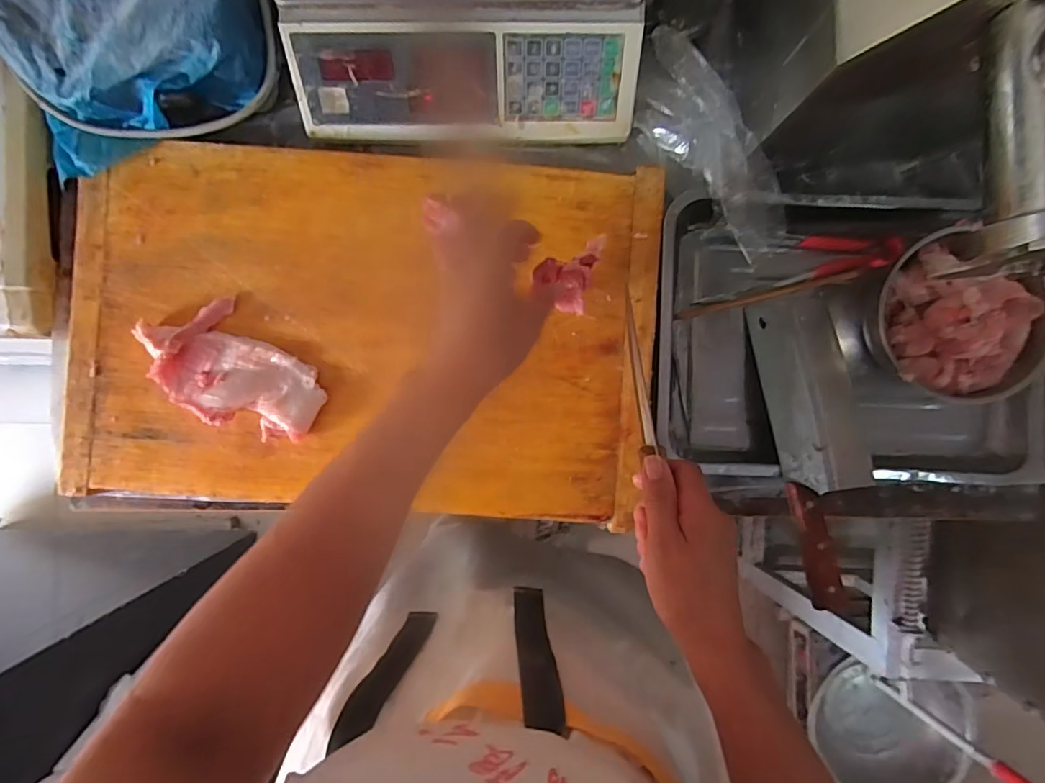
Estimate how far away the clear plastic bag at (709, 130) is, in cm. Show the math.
Opposite edges: (643, 61), (783, 235)
Physical size ≈ 22.2 cm
Size in the image = √((783 − 643)² + (235 − 61)²) = 223 px
Focal length ≈ 540 px
Distance = focal length × physical size / size in the image = 540 × 22.2 / 223 = 53.8 cm
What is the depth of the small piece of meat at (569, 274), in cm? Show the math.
Opposite edges: (602, 234), (577, 315)
Physical size ≈ 7.6 cm
Size in the image = √((602 − 577)² + (315 − 234)²) = 85 px
Distance = focal length × physical size / size in the image = 540 × 7.6 / 85 = 48.3 cm
